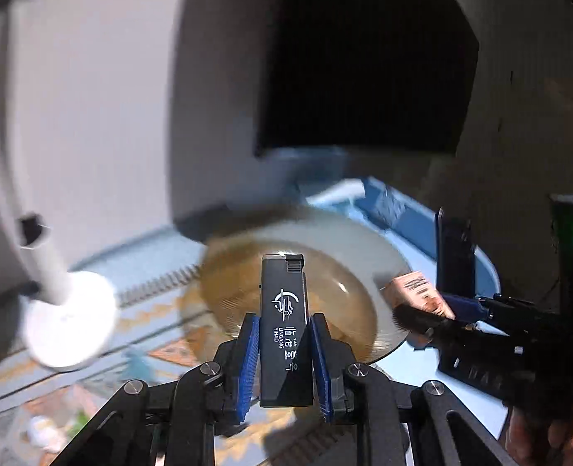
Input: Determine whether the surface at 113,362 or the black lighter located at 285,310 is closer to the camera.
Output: black lighter located at 285,310
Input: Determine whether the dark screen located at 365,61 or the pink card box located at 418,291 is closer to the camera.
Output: pink card box
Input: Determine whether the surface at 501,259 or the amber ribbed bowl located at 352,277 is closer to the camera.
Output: amber ribbed bowl located at 352,277
